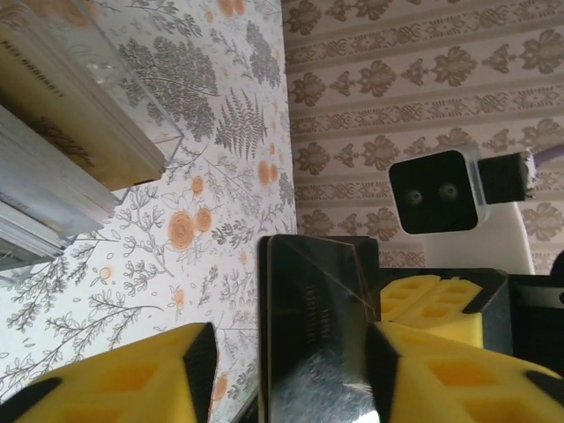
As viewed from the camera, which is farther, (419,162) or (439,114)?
(439,114)

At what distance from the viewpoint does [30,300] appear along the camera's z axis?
0.692 feet

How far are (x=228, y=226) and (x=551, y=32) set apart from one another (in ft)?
1.973

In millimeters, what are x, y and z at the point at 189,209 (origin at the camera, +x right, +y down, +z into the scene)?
(-101, -3, 363)

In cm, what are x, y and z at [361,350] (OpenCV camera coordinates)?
(2.4, 4.2, 10.5)

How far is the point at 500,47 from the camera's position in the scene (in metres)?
0.577

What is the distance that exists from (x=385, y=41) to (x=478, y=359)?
0.688 metres

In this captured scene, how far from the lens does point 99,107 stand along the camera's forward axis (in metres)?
0.146

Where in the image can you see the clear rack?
[132, 84]

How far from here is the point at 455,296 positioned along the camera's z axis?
0.132 m

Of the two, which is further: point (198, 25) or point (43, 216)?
point (198, 25)

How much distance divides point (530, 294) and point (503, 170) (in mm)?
59

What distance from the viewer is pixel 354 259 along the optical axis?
0.105m

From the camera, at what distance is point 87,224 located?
16.9cm

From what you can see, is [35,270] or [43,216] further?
[35,270]

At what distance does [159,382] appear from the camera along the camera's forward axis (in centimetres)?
6.1

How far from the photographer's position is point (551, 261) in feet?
1.958

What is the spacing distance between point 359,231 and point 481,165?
1.790 ft

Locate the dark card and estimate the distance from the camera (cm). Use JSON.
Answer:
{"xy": [317, 344], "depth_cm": 9.0}
